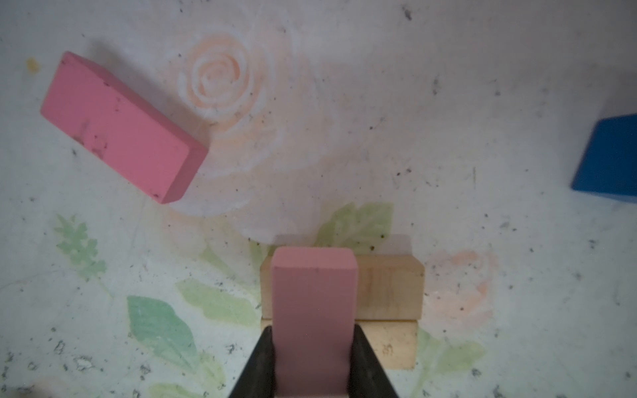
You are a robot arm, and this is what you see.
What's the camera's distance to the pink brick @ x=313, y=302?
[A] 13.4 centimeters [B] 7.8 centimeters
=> B
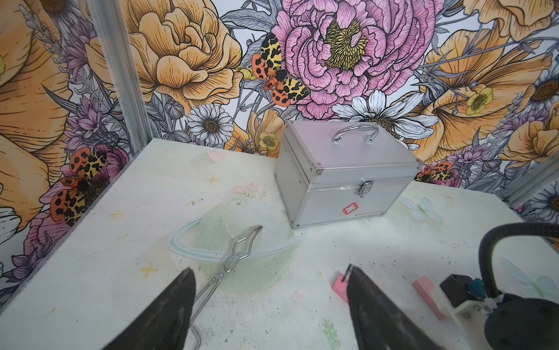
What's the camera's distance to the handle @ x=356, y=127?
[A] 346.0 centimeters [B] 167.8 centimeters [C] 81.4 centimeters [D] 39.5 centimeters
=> D
